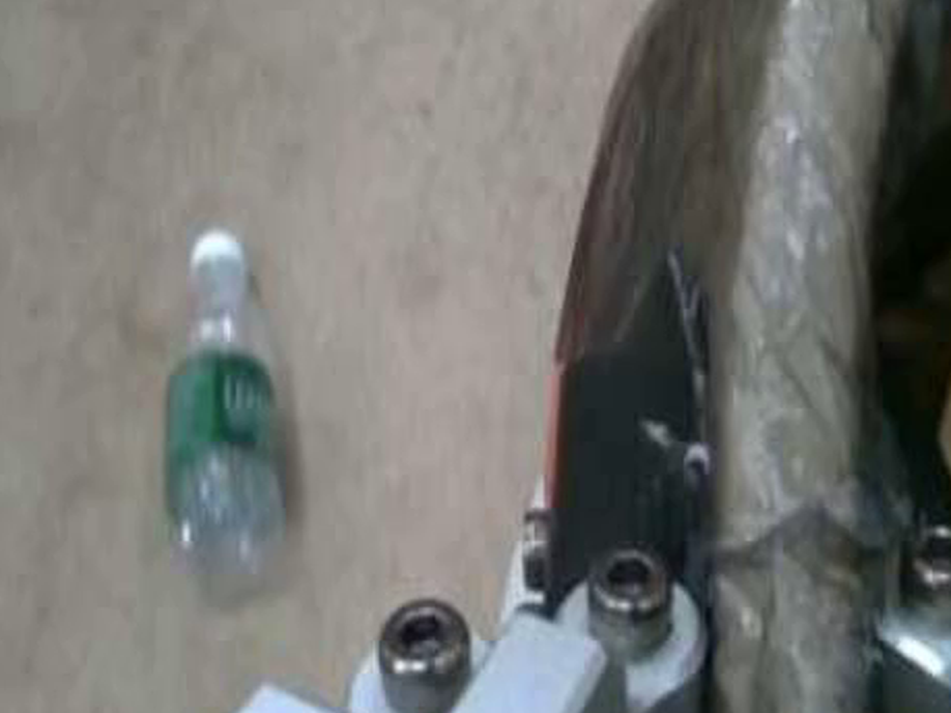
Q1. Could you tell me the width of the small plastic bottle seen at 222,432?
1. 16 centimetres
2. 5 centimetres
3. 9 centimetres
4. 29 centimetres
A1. 2

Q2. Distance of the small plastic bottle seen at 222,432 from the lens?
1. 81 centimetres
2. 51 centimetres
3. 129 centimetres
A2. 2

